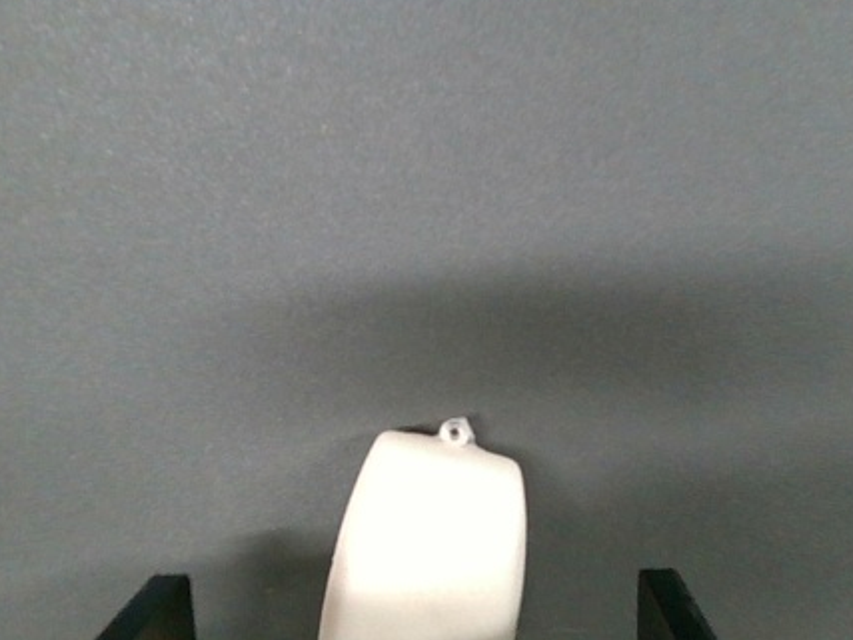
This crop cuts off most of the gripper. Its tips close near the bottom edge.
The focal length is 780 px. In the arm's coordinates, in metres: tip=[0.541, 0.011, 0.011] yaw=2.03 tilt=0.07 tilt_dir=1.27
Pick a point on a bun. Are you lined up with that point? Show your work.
Bun: at (426, 591)
Going straight down, the gripper lands at: (419, 623)
Offset right in the picture ≈ 0.003 m
Offset up in the picture ≈ 0.017 m
Picture right, in the arm's axes = (cos(yaw), sin(yaw)) = (cos(2.03), sin(2.03)) = (-0.443, 0.896)
Picture up, in the arm's axes = (-sin(yaw), cos(yaw)) = (-0.896, -0.443)
Move = offset right × picture right + offset up × picture up = 0.003 × (-0.443, 0.896) + 0.017 × (-0.896, -0.443) = (-0.017, -0.005) m
Target = tip + move = (0.541, 0.011) + (-0.017, -0.005) = (0.524, 0.006) m
Distance to move = √((-0.017)² + (-0.005)²) = 0.018 m
Lined up (within 0.02 m)? 0.018 < 0.02, so yes
